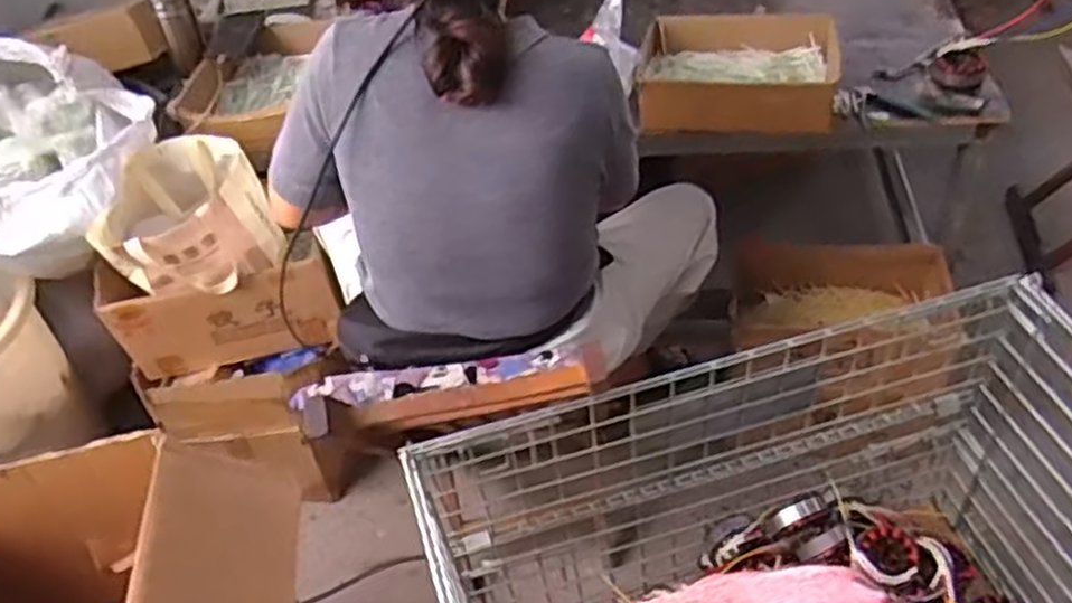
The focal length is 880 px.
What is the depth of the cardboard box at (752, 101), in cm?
150.8
